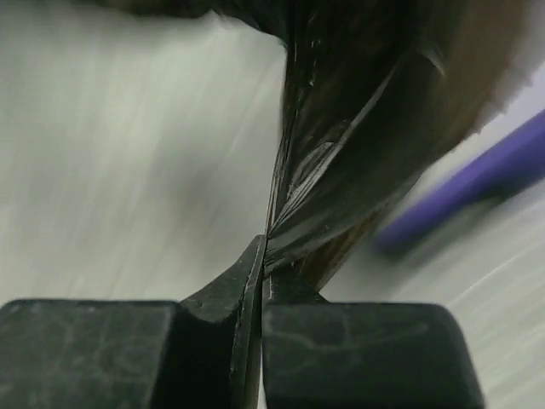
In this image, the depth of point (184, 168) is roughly 0.38 meters.
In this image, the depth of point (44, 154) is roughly 0.34 meters.
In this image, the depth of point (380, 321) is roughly 0.03 meters.
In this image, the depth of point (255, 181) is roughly 0.40 meters.
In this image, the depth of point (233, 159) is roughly 0.40 meters.
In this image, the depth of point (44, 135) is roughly 0.35 meters.
